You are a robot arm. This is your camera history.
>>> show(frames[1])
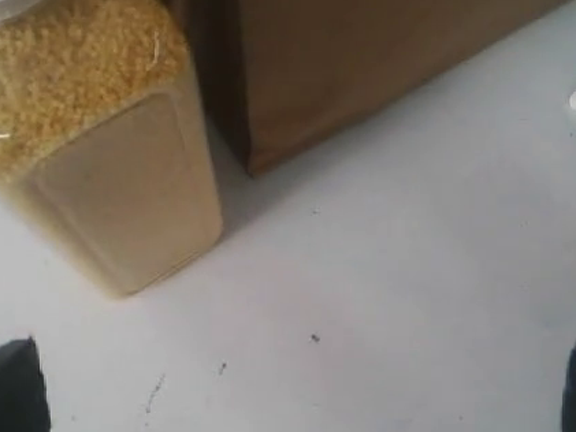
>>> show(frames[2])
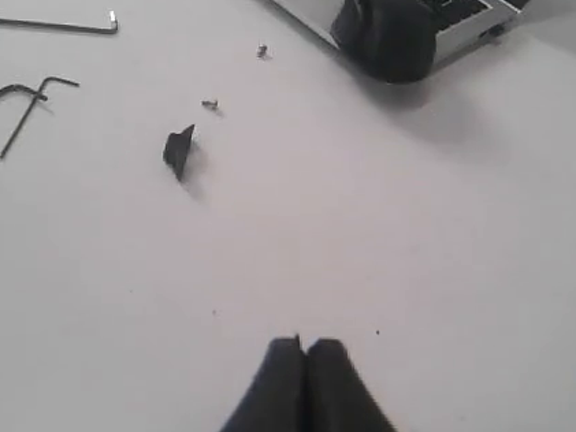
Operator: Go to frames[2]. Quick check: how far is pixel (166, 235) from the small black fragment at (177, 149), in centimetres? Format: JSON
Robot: {"result_cm": 5.2}
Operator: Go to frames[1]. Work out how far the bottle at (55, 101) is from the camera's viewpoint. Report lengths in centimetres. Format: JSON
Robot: {"result_cm": 13.9}
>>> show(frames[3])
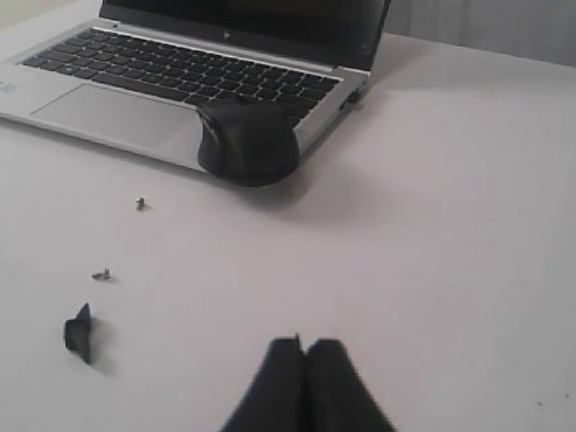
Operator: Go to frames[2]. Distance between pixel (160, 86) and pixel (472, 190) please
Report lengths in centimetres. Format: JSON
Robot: {"result_cm": 19.4}
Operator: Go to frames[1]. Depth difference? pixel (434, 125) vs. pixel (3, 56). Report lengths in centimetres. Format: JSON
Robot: {"result_cm": 15.3}
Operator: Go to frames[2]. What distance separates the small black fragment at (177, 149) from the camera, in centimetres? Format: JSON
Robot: {"result_cm": 33.9}
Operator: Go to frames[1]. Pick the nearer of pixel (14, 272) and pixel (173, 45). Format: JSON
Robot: {"result": "pixel (173, 45)"}
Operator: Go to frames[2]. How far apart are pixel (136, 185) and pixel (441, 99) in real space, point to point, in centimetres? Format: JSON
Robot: {"result_cm": 24.0}
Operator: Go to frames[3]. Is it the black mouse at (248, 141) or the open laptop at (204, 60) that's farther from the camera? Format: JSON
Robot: {"result": "open laptop"}
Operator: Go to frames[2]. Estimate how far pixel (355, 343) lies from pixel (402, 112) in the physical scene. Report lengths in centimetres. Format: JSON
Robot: {"result_cm": 19.3}
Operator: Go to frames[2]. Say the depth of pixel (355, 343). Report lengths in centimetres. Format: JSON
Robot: {"result_cm": 30.0}
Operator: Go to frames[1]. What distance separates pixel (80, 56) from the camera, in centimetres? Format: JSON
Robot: {"result_cm": 14.0}
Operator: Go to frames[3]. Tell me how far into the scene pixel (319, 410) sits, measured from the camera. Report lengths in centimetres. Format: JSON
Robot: {"result_cm": 9.1}
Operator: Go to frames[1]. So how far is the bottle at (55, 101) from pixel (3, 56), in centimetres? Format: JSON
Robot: {"result_cm": 1.3}
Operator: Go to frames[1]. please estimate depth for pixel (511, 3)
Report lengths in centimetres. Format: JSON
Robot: {"result_cm": 26.9}
